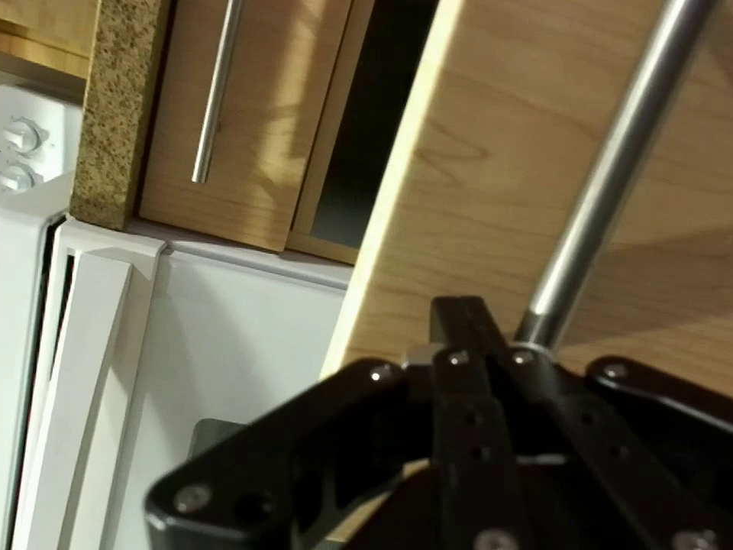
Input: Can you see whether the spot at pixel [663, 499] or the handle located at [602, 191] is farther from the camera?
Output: the handle located at [602, 191]
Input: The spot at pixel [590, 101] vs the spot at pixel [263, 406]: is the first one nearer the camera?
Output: yes
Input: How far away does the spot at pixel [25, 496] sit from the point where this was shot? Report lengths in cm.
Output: about 46.8cm
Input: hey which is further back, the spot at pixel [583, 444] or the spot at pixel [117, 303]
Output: the spot at pixel [117, 303]
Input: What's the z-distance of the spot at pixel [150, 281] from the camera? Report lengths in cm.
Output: about 42.3cm
